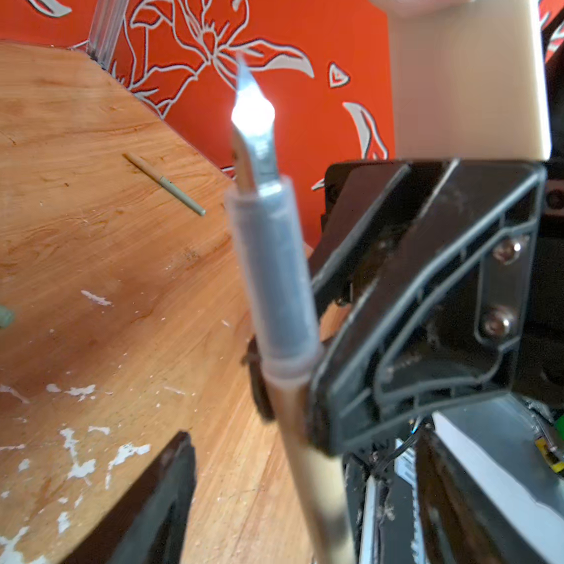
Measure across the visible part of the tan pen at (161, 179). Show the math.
Actual size ~ 14.7 cm
Opposite edges: (125, 152), (205, 213)
Size in the image = sqrt((205 - 125)**2 + (213 - 152)**2) = 101 px
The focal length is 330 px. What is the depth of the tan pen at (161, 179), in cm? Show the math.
Distance from the camera = focal length * actual size / size in the image = 330 * 14.7 / 101 = 48.0 cm
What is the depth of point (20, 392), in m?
0.25
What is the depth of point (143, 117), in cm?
61.6
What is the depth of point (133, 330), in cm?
33.2
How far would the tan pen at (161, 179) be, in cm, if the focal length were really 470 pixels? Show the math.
Distance from the camera = focal length * actual size / size in the image = 470 * 14.7 / 101 = 68.4 cm
